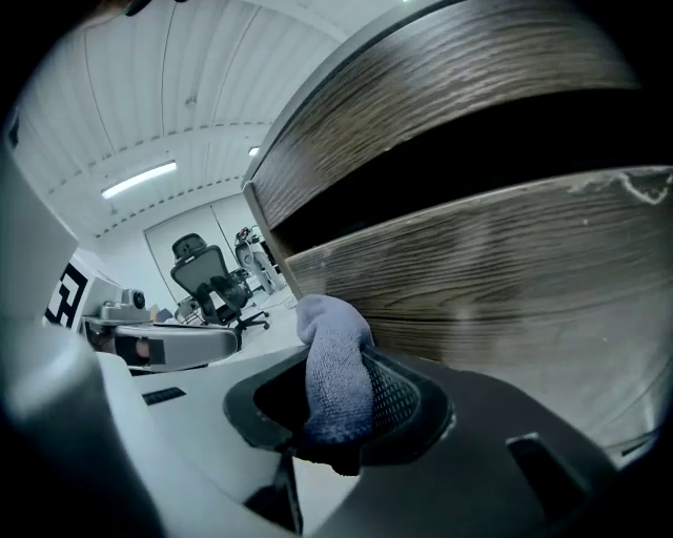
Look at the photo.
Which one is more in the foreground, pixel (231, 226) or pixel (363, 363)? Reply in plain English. Pretty sure it's pixel (363, 363).
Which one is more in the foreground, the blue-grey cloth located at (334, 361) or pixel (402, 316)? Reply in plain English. Pretty sure it's the blue-grey cloth located at (334, 361).
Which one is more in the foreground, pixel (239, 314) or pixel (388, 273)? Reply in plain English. Pretty sure it's pixel (388, 273).
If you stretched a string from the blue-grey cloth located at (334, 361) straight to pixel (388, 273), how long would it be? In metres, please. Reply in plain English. About 0.055 meters, straight-line.
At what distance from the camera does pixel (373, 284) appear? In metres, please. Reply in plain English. 0.097 meters or so.
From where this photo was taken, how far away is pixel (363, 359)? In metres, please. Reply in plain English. 0.082 meters or so.
